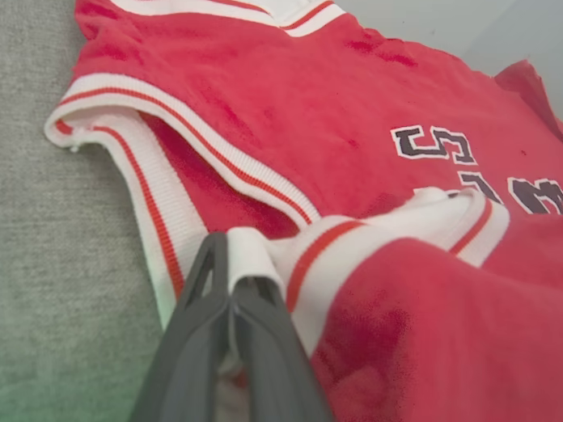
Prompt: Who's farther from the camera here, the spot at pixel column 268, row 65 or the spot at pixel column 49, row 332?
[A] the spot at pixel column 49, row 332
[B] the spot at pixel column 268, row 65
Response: B

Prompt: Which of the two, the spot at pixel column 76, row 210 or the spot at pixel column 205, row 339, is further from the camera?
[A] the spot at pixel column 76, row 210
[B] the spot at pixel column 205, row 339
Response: A

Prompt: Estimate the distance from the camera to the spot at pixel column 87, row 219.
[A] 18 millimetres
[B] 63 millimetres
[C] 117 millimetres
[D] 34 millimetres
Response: C

